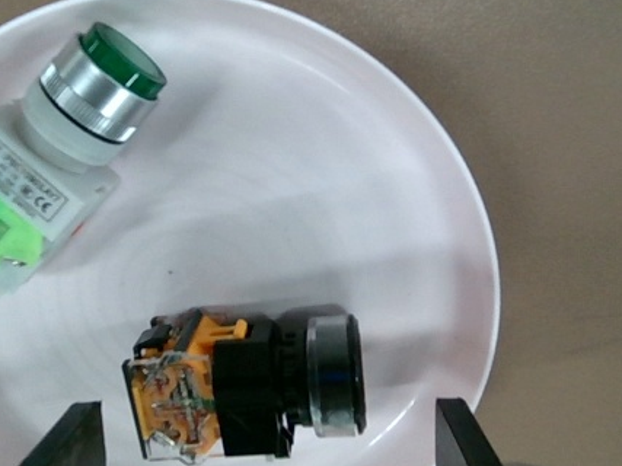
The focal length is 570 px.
Prompt: Which object is more distant from the gripper's fingertips, the green-and-silver switch at (x=56, y=150) or the orange switch at (x=243, y=386)? Answer in JSON.
Response: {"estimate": "green-and-silver switch"}

Prompt: Consider the green-and-silver switch at (x=56, y=150). Is the pink plate at (x=318, y=144) to its right or its left in the image? Answer in JSON.
Response: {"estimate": "right"}

Prompt: To get the orange switch at (x=243, y=386) onto the pink plate at (x=318, y=144), is the required image direction down or up? Answer in JSON.
Response: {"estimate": "up"}

